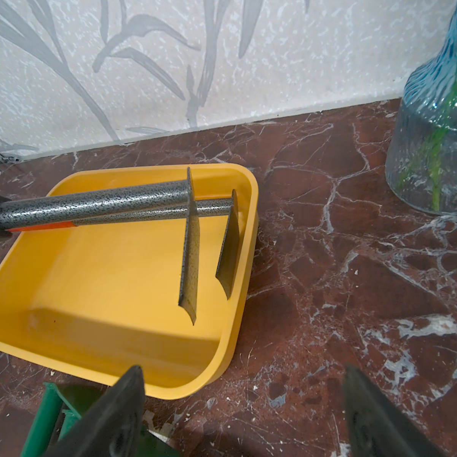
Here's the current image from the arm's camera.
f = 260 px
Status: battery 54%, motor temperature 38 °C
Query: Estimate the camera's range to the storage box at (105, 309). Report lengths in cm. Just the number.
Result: 35.8
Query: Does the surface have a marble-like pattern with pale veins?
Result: Yes, it does.
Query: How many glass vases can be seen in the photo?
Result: There is one glass vase.
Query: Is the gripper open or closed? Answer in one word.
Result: Open
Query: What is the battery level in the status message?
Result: It is 54%.
